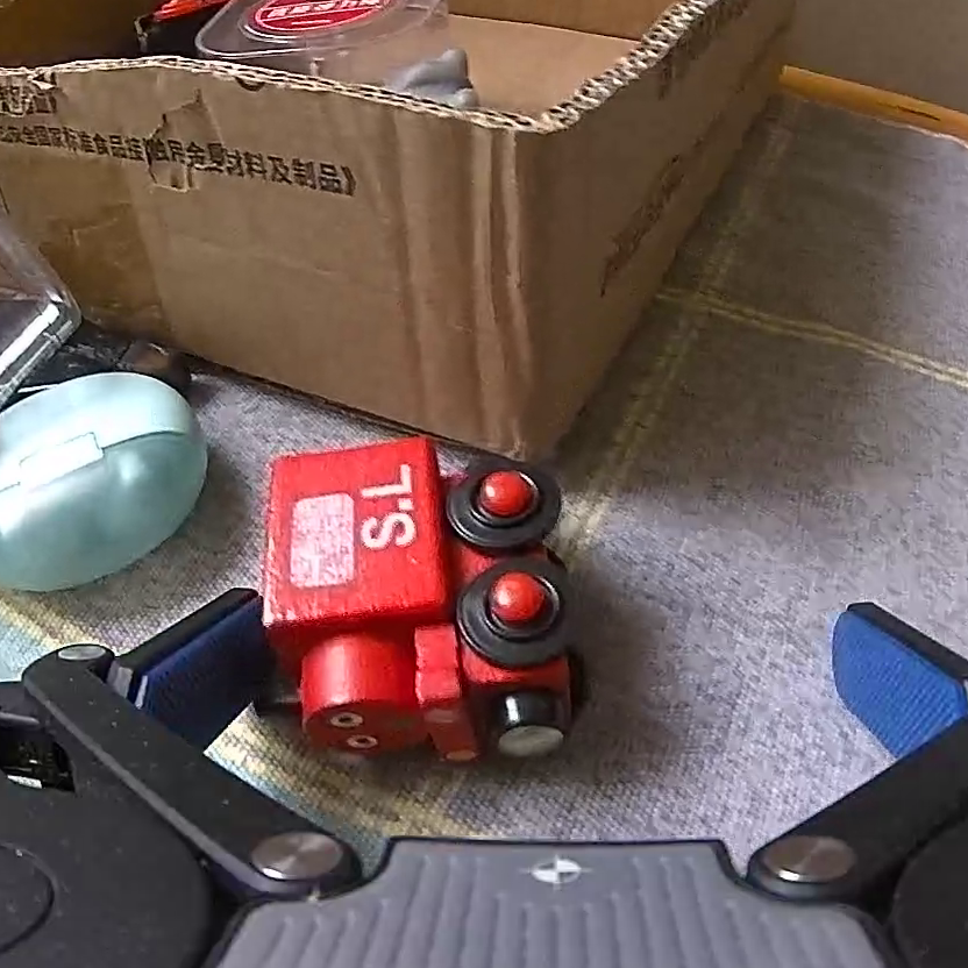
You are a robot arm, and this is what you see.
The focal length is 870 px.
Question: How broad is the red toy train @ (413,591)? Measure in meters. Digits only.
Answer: 0.046

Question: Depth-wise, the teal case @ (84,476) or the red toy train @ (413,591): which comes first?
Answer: red toy train

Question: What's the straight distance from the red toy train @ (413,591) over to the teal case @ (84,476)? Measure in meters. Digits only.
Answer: 0.073

